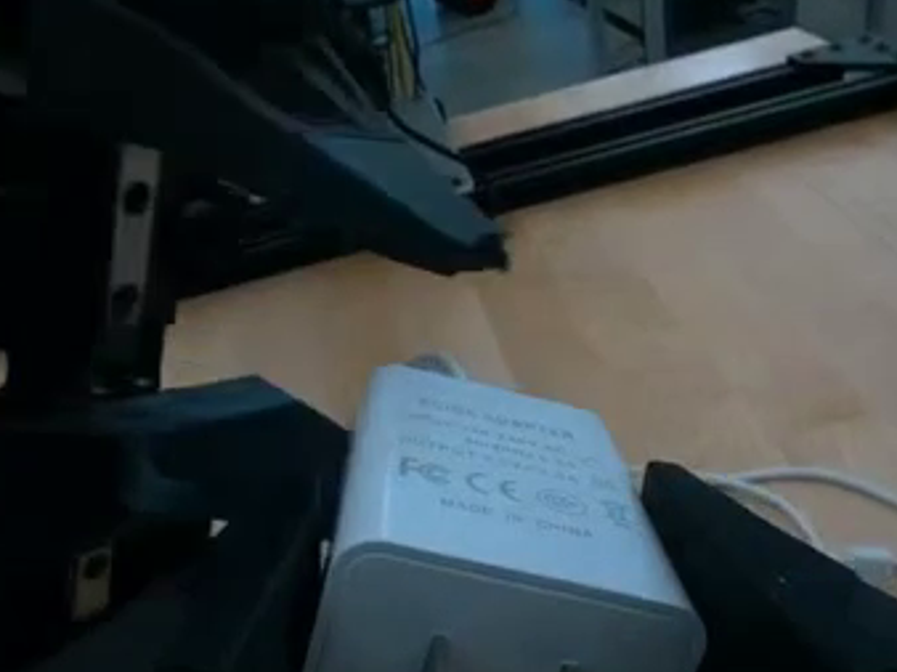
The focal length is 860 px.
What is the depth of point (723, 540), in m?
0.08
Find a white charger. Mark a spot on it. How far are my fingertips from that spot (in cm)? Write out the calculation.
Where the fingertips would meet: at (477, 507), depth: about 10.9 cm
White charger: at (500, 540), depth: about 8.2 cm
Forward = object depth - fingertip depth = 8.2 - 10.9 = -2.7 cm
Right of the fingertips: about 0.0 cm
Down from the fingertips: about -0.1 cm
Distance = sqrt(forward^2 + right^2 + down^2) = sqrt((-2.7)^2 + 0.0^2 + (-0.1)^2) = 2.7 cm
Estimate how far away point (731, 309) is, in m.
0.42
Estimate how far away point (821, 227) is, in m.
0.46
